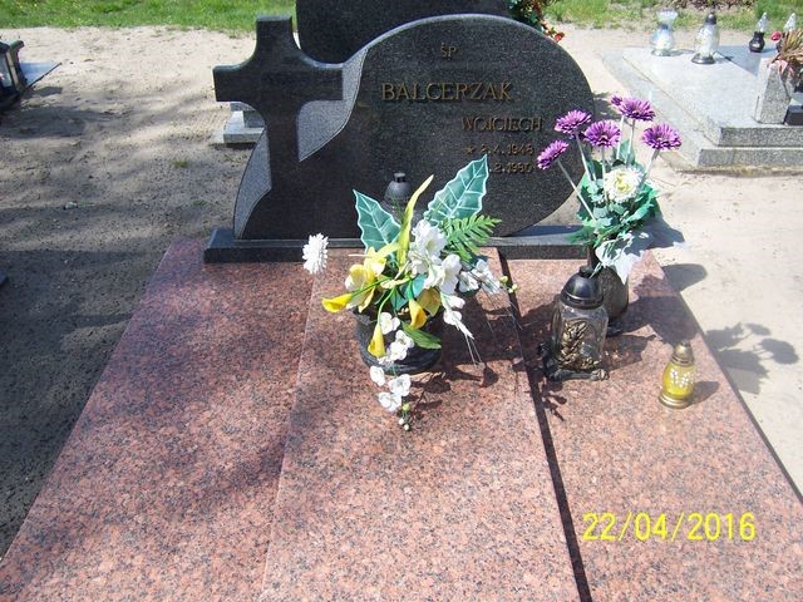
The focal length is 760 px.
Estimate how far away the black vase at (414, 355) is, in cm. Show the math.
Edges: (355, 332), (442, 332)
Physical size ≈ 21.8 cm
Size in pixels = 442 - 355 = 87 px
Distance = focal length * physical size / size in pixels = 760 * 21.8 / 87 = 190.4 cm
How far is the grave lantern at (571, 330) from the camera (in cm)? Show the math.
Edges: (582, 265), (577, 379)
Physical size ≈ 26.4 cm
Size in pixels = sqrt((582 - 577)^2 + (379 - 265)^2) = 114 px
Distance = focal length * physical size / size in pixels = 760 * 26.4 / 114 = 176.0 cm
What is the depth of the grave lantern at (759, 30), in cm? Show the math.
Edges: (766, 12), (751, 52)
Physical size ≈ 27.6 cm
Size in pixels = sqrt((766 - 751)^2 + (52 - 12)^2) = 43 px
Distance = focal length * physical size / size in pixels = 760 * 27.6 / 43 = 487.8 cm
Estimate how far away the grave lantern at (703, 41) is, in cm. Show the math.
Edges: (713, 10), (701, 64)
Physical size ≈ 34.1 cm
Size in pixels = sqrt((713 - 701)^2 + (64 - 10)^2) = 55 px
Distance = focal length * physical size / size in pixels = 760 * 34.1 / 55 = 471.2 cm
